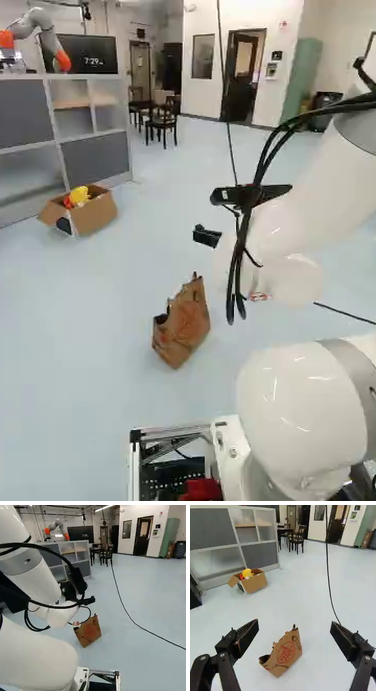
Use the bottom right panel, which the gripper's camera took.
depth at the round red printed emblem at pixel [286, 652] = 78 centimeters
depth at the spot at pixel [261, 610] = 153 centimeters
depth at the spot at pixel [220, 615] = 149 centimeters
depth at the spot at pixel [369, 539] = 447 centimeters
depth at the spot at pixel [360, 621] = 118 centimeters
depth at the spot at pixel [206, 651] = 107 centimeters
